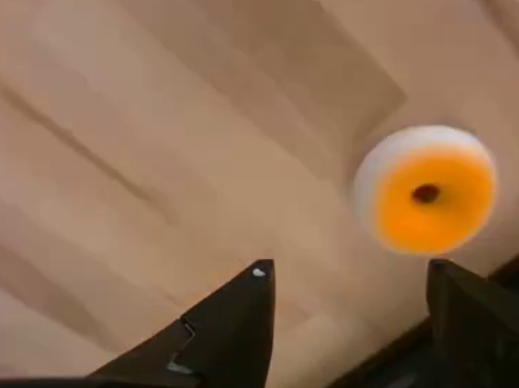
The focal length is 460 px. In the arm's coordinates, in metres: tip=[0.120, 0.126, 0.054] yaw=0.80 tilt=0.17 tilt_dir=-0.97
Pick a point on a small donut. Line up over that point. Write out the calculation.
Small donut: pixel (427, 175)
Where the gripper would land: (353, 175)
Gap right in the picture: about 0.024 m
Gap up in the picture: about 0.002 m
Picture right, in the arm's axes = (cos(yaw), sin(yaw)) = (cos(0.80), sin(0.80)) = (0.697, 0.717)
Picture up, in the arm's axes = (-sin(yaw), cos(yaw)) = (-0.717, 0.697)
Move = gap right * picture right + gap up * picture up = 0.024 * (0.697, 0.717) + 0.002 * (-0.717, 0.697) = (0.015, 0.019) m
Target = tip + move = (0.120, 0.126) + (0.015, 0.019) = (0.135, 0.145) m
Length of the move = sqrt(0.015^2 + 0.019^2) = 0.024 m
Lined up before the move (within 0.02 m)? 0.024 >= 0.02, so no
